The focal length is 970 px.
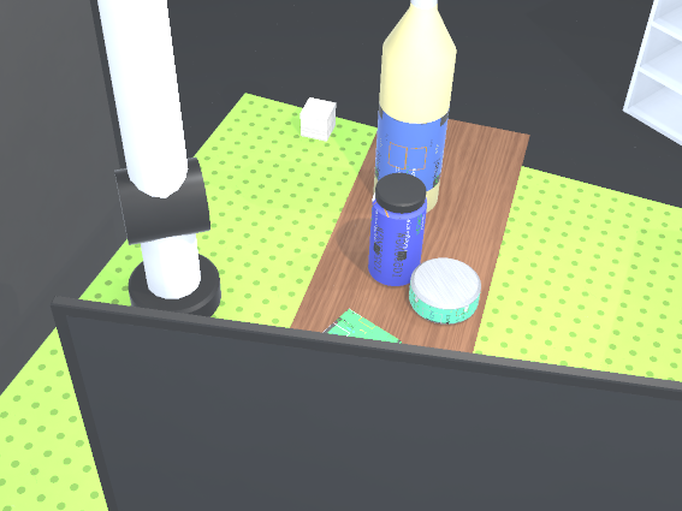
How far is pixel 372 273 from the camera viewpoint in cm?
120.8

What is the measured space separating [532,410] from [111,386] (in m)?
0.278

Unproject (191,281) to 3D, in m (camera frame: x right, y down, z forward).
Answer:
(-0.174, 0.031, 1.136)

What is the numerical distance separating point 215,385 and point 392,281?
58.2cm

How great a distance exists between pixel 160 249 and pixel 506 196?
0.502m

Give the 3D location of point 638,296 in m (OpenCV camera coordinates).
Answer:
(0.368, 0.051, 1.208)

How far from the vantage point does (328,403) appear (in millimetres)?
629

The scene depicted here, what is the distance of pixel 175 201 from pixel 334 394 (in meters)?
0.472

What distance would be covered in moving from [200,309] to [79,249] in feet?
2.042

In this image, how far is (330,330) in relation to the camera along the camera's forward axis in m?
1.118

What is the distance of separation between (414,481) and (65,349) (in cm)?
25.4

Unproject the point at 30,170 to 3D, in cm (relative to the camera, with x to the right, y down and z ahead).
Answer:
(-47.0, -12.9, 147.8)

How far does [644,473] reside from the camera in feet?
2.060

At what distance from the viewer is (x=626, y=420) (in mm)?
593

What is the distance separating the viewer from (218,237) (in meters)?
1.264

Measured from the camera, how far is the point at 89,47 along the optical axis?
60.48 inches

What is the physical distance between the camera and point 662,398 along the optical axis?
0.574 meters

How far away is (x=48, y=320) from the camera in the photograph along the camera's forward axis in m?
1.652
